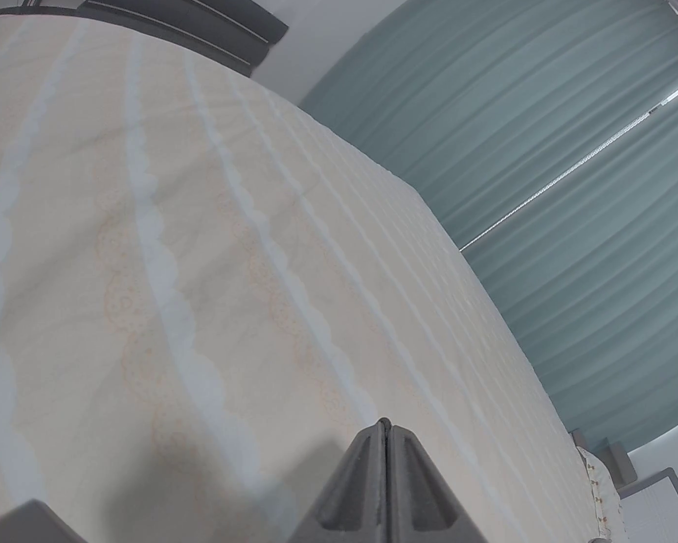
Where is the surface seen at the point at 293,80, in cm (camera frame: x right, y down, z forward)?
(-37.1, -137.5, 162.8)

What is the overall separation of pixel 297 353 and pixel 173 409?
0.233ft

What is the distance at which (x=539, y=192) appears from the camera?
905 mm

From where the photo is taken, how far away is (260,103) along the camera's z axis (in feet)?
1.18

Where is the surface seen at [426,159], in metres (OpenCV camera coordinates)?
(0.443, -0.602, 1.243)

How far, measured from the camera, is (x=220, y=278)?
0.444 feet

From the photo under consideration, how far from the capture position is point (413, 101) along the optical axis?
1269mm

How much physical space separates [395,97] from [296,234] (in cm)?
154.8

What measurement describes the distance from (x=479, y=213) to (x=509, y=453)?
1097mm

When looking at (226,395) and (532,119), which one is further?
(532,119)

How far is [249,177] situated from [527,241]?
1.18m

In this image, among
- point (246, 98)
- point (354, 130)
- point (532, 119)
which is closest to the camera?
point (246, 98)

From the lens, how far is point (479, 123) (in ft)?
3.46

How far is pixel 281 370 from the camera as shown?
0.12 m

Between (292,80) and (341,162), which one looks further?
(292,80)

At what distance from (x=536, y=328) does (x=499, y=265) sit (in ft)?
1.16

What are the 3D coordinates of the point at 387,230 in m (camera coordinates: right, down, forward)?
(0.075, -0.066, 0.400)

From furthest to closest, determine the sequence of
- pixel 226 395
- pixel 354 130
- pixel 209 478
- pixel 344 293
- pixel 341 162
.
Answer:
pixel 354 130 > pixel 341 162 > pixel 344 293 > pixel 226 395 > pixel 209 478

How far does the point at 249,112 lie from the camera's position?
306 mm

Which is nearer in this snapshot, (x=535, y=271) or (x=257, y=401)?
(x=257, y=401)

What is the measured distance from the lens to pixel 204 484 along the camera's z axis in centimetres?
6.9

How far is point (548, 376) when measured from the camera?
2.934 feet

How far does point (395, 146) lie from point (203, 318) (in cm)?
148.6
